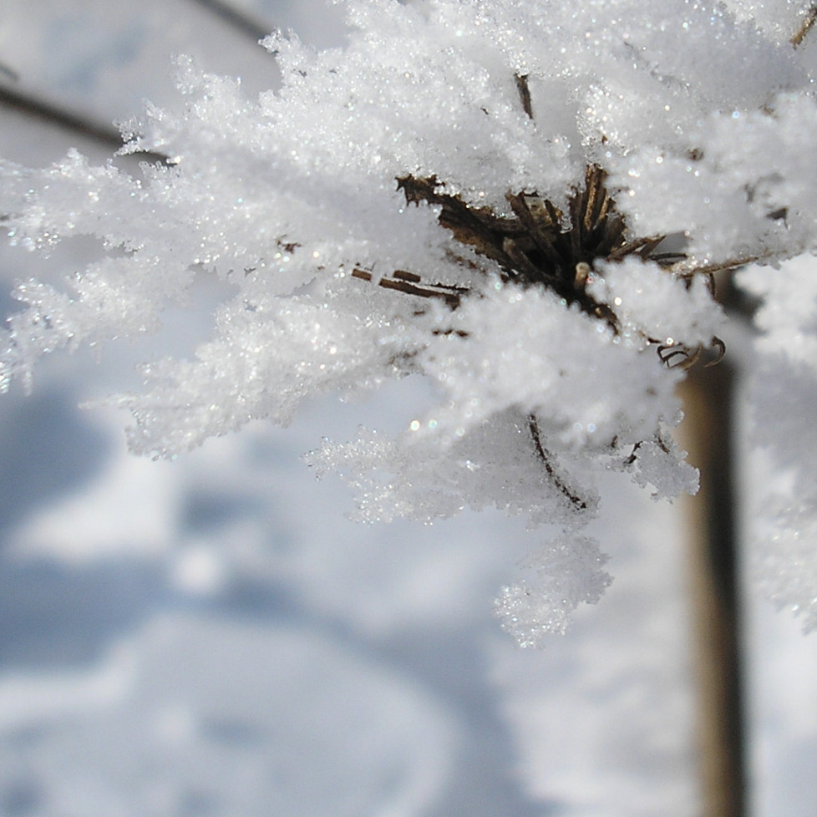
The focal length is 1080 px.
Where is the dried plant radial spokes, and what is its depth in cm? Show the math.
Pixel: (548, 250)
Endpoints: (397, 185), (722, 342)
Span in pixels = √((722 − 397)² + (342 − 185)²) = 361 px
Real span ≈ 2.0 cm
Depth = focal length × real span ÷ span in pixels = 1080 × 2.0 ÷ 361 = 6.0 cm
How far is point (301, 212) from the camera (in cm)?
5.5
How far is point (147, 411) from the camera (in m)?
0.058
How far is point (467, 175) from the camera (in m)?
0.057
